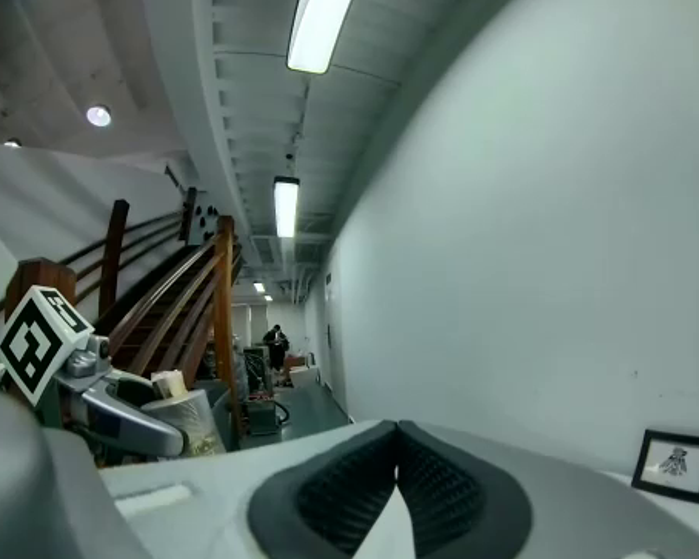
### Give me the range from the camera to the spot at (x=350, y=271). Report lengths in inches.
89.4 inches from the camera.

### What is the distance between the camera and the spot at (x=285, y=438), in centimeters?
I'd estimate 215.0 centimeters.

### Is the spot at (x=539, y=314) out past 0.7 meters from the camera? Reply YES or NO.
NO

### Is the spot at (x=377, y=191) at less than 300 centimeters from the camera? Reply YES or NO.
YES

